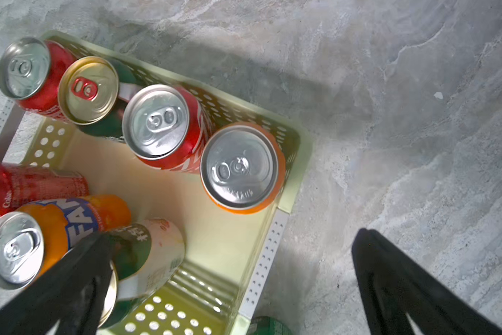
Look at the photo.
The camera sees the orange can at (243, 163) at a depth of seventeen centimetres.
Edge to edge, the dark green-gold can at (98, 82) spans six centimetres.
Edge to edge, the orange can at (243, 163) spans six centimetres.
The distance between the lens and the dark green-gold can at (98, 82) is twenty centimetres.
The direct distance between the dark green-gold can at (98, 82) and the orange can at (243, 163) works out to thirteen centimetres.
